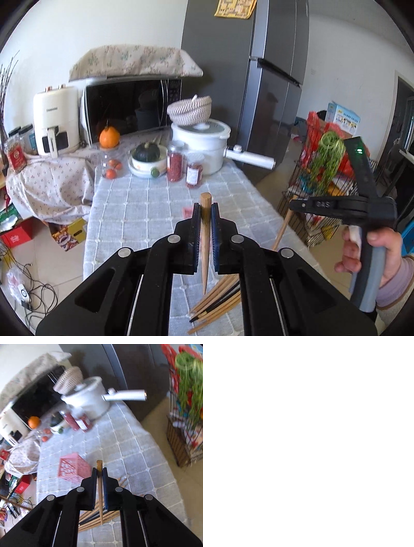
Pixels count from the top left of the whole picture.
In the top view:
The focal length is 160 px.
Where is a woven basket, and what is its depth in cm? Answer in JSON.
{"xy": [190, 110], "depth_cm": 54.4}
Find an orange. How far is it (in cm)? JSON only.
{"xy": [109, 137], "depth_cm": 48.6}
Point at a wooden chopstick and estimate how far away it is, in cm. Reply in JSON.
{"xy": [205, 243], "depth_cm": 13.2}
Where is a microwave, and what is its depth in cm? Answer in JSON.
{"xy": [132, 103], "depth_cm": 58.6}
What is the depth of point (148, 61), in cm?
51.7
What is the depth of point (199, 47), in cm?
75.9
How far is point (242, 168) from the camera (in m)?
0.845
